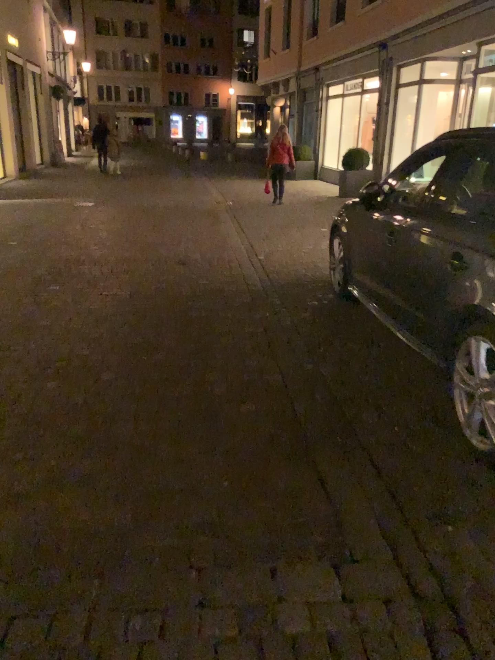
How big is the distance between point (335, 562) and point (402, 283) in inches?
72.5

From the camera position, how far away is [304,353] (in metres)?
3.66

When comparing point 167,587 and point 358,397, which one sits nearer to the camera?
point 167,587

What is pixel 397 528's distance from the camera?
2.02m

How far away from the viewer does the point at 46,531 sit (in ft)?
6.35

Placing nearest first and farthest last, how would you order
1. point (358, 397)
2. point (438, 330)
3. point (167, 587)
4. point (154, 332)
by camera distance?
1. point (167, 587)
2. point (438, 330)
3. point (358, 397)
4. point (154, 332)

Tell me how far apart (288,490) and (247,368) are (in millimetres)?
1246

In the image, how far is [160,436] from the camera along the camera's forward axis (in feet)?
8.52

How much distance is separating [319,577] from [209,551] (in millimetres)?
378

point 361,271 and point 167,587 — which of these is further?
point 361,271

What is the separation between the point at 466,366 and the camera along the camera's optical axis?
2557 mm

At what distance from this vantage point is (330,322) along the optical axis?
425 centimetres

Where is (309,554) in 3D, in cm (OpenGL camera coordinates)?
(21, -79, -188)

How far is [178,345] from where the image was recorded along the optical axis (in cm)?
373

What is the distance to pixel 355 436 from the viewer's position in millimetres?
2643

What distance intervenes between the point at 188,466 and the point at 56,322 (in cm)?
222

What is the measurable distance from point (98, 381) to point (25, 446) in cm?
72

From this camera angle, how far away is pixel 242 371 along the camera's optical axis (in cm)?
336

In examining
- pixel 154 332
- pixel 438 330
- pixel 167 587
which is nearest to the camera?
pixel 167 587

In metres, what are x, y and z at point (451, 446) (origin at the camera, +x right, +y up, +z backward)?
(0.95, -0.57, -2.56)

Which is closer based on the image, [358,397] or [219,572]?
[219,572]

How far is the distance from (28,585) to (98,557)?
22 centimetres

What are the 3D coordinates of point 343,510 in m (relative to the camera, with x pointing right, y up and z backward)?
(0.37, -0.72, -2.11)
